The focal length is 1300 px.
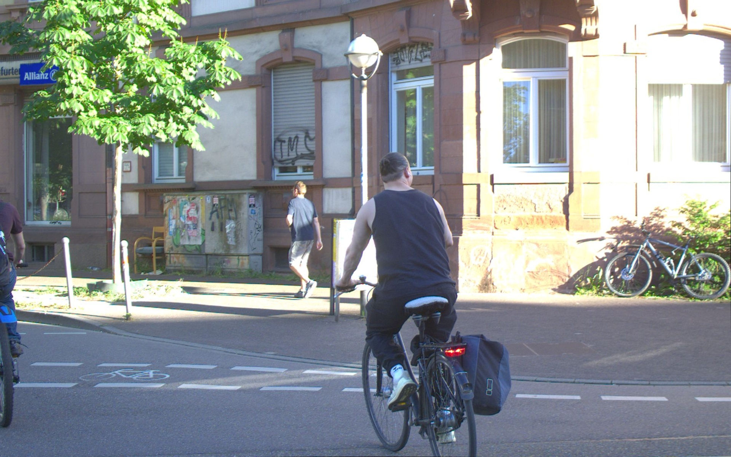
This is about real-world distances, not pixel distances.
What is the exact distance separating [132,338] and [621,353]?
234 inches

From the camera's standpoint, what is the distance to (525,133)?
19.7m

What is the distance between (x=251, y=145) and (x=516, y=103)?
6.08 m

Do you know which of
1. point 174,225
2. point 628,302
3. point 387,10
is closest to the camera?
point 628,302

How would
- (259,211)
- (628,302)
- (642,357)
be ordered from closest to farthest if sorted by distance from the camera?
(642,357), (628,302), (259,211)

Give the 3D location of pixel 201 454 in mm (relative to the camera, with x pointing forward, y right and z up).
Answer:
(7962, -985, -1395)

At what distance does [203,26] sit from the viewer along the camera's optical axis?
24648 millimetres

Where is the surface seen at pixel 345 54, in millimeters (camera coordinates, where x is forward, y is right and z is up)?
(22270, -306, 2875)

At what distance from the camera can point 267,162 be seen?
2358 cm

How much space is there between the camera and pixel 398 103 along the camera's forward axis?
21133mm

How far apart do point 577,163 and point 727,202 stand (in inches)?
88.4

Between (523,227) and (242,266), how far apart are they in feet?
20.4

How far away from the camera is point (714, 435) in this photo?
8.90 metres

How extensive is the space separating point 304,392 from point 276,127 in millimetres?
12697

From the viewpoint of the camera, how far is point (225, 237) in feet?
77.3

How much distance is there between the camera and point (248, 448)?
8220 millimetres

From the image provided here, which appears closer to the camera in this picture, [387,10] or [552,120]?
[552,120]

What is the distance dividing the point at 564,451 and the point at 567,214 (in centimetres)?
1096

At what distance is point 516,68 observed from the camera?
64.3 feet

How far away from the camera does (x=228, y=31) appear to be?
2418 cm

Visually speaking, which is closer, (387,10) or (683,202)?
(683,202)

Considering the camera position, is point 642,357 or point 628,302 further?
point 628,302

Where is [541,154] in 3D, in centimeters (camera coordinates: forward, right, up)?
(1926, 264, 102)
